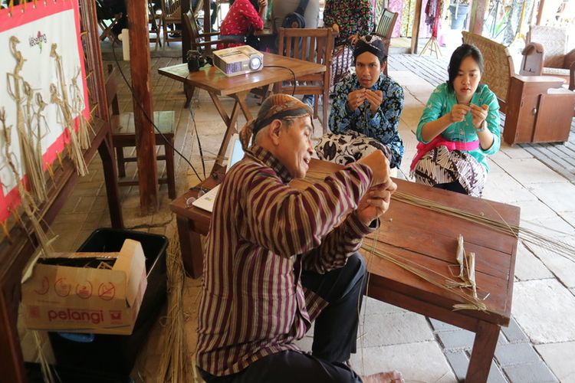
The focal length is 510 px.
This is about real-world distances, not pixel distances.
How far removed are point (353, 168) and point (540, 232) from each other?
2.09 m

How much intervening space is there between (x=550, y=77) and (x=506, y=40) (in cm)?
490

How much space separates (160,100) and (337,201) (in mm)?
4372

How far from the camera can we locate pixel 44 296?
4.73 ft

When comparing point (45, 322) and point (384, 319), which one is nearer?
point (45, 322)

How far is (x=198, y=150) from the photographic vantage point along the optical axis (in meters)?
3.97

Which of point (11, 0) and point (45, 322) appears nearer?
point (11, 0)

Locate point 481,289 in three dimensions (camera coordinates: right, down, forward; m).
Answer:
(0.61, 0.31, 1.60)

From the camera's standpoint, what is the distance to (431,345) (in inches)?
80.2

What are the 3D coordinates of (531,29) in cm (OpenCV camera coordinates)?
(255, -169, 533)

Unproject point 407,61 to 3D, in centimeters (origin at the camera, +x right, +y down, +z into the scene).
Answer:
(167, -181, 712)

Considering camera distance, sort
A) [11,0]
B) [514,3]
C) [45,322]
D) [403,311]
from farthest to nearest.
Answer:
[514,3]
[403,311]
[45,322]
[11,0]

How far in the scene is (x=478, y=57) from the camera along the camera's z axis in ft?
7.82

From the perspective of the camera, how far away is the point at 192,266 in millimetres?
2373

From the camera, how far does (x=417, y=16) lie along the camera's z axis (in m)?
7.57

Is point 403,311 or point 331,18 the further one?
point 331,18

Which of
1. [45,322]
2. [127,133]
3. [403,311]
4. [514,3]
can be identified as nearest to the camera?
[45,322]

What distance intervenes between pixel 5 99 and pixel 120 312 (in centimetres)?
67

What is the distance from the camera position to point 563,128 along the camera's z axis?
419cm

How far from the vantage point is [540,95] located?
4027mm

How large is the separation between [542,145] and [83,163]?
12.2ft

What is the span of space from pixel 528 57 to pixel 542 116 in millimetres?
1426

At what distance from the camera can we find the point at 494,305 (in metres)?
1.55
